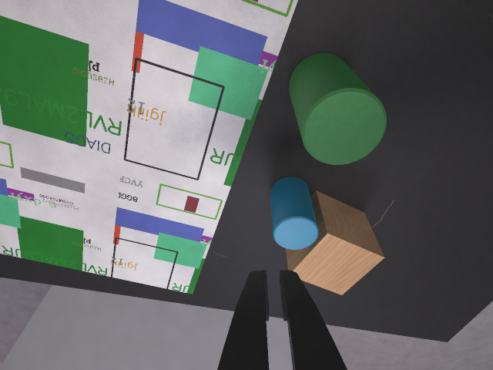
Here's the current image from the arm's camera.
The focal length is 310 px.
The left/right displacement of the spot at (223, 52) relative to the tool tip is 2.4 centimeters to the left.
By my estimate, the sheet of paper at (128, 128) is 23.0 centimeters from the camera.
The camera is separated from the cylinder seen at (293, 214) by 21.3 centimeters.
